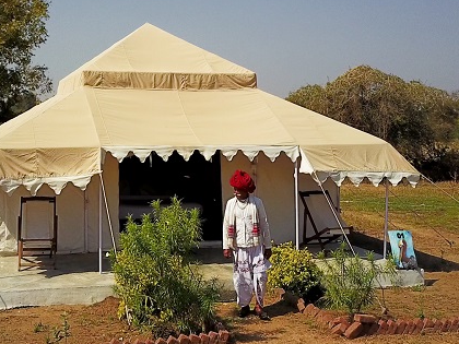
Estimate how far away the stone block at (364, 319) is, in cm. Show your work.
Opposite edges: (353, 317), (378, 320)
Real size ≈ 24.1 cm
Size in the image = √((378 - 353)² + (320 - 317)²) = 25 px
Focal length ≈ 690 px
Depth = focal length × real size / size in the image = 690 × 24.1 / 25 = 665.2 cm
